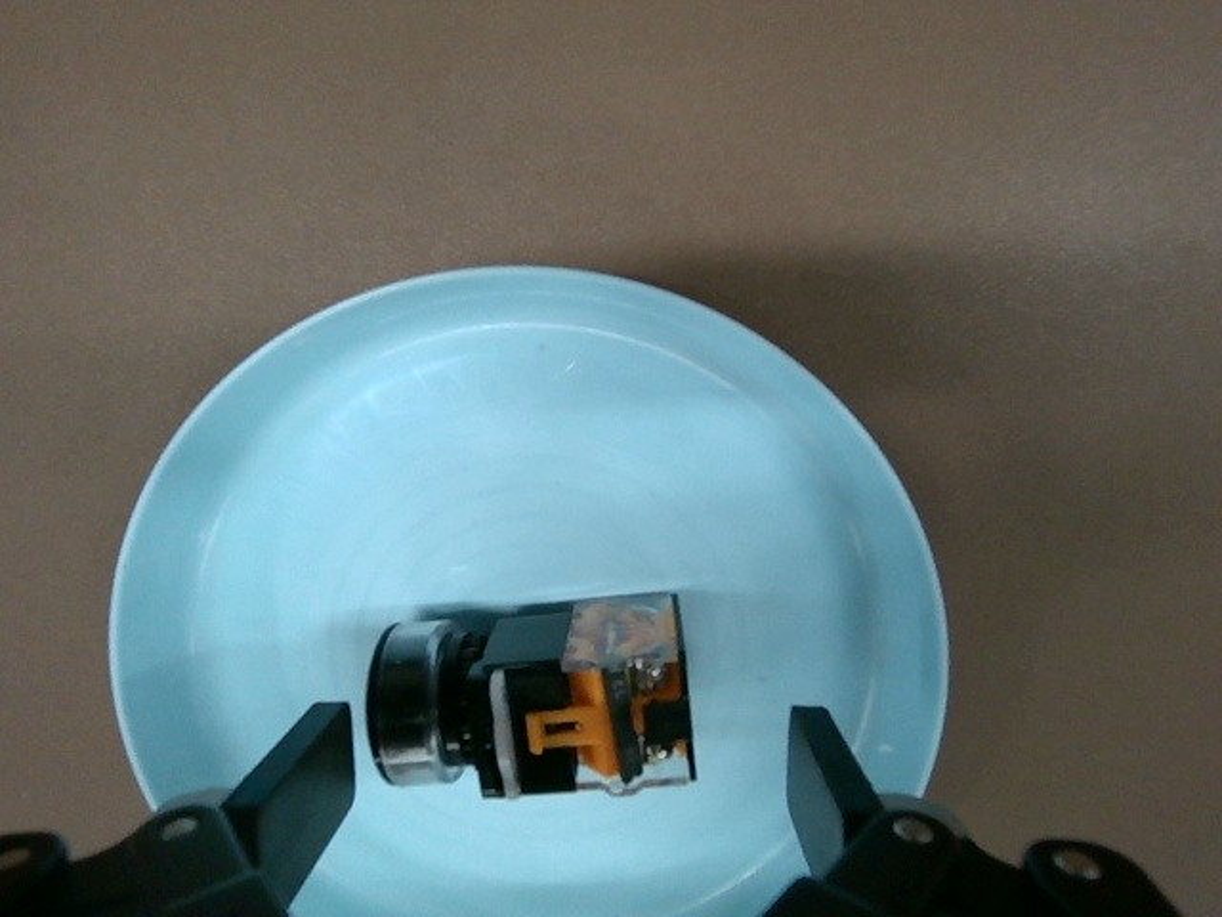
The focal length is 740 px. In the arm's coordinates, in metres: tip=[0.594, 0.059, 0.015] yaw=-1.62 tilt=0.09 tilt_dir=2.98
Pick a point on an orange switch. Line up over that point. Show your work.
Orange switch: pixel (554, 698)
Spot straight below the gripper: (570, 746)
Offset right in the image: about -0.001 m
Offset up in the image: about 0.020 m
Image right, in the arm's axes = (cos(yaw), sin(yaw)) = (cos(-1.62), sin(-1.62)) = (-0.049, -0.999)
Image up, in the arm's axes = (-sin(yaw), cos(yaw)) = (0.999, -0.049)
Move = offset right * image right + offset up * image up = -0.001 * (-0.049, -0.999) + 0.020 * (0.999, -0.049) = (0.020, 0.000) m
Goal = tip + move = (0.594, 0.059) + (0.020, 0.000) = (0.614, 0.059) m
Length of the move = sqrt(0.020^2 + 0.000^2) = 0.02000 m
Lined up already (within 0.02 m)? 0.02000 >= 0.02, so no
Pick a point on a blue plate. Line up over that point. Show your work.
Blue plate: pixel (210, 478)
Spot straight below the gripper: (570, 746)
Offset right in the image: about -0.076 m
Offset up in the image: about 0.061 m
Image right, in the arm's axes = (cos(yaw), sin(yaw)) = (cos(-1.62), sin(-1.62)) = (-0.049, -0.999)
Image up, in the arm's axes = (-sin(yaw), cos(yaw)) = (0.999, -0.049)
Move = offset right * image right + offset up * image up = -0.076 * (-0.049, -0.999) + 0.061 * (0.999, -0.049) = (0.065, 0.073) m
Goal = tip + move = (0.594, 0.059) + (0.065, 0.073) = (0.659, 0.132) m
Length of the move = sqrt(0.065^2 + 0.073^2) = 0.098 m
Lined up already (within 0.02 m)? 0.098 >= 0.02, so no
